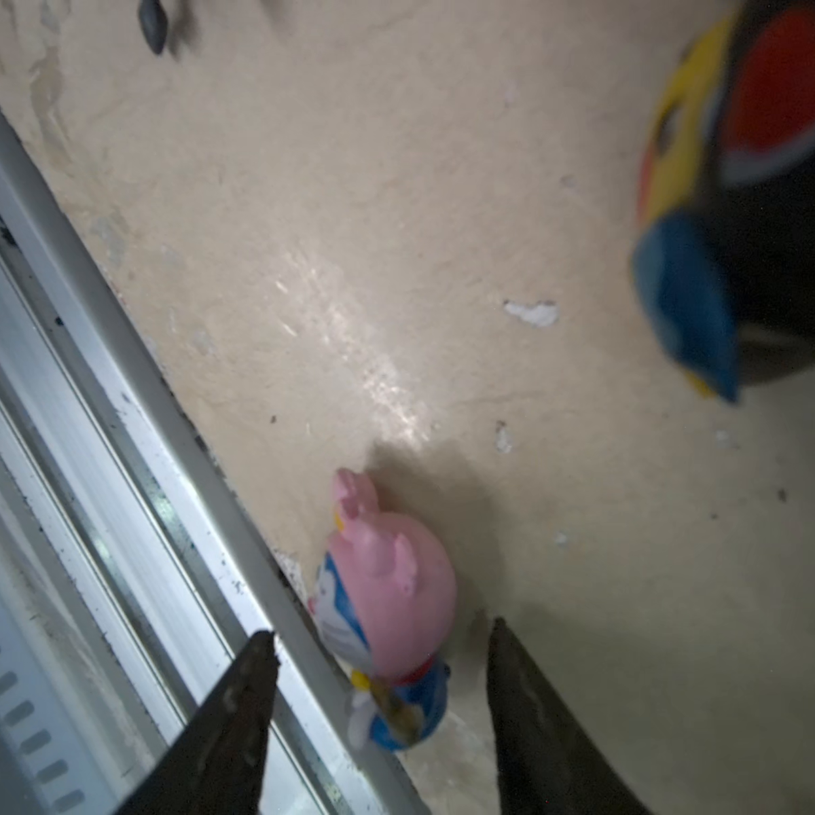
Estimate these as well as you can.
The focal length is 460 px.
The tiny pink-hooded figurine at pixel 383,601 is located 2 cm from the end effector's fingertips.
